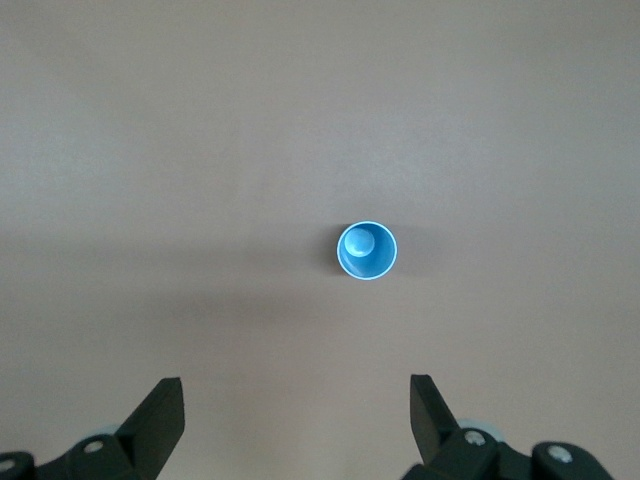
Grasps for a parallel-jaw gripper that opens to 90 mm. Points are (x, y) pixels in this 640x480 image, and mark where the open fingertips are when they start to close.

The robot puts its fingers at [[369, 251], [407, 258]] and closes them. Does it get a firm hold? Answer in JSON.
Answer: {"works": true}

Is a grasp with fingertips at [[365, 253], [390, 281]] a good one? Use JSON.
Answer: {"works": true}

